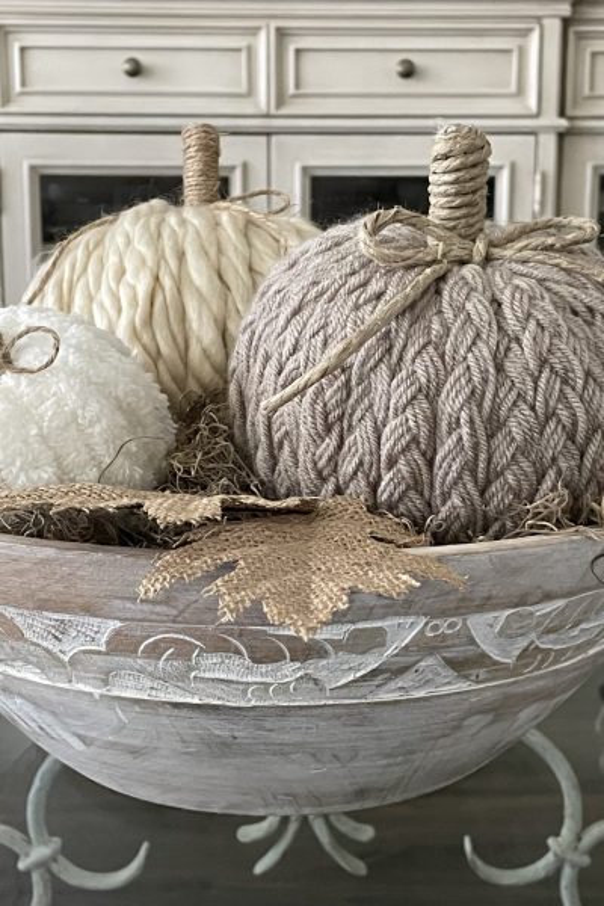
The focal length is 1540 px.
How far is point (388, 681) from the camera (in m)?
0.66
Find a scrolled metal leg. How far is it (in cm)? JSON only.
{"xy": [319, 834], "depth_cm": 79.1}
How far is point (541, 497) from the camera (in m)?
0.72
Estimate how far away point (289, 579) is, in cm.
64.3
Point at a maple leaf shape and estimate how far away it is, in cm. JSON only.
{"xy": [302, 563], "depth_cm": 65.4}
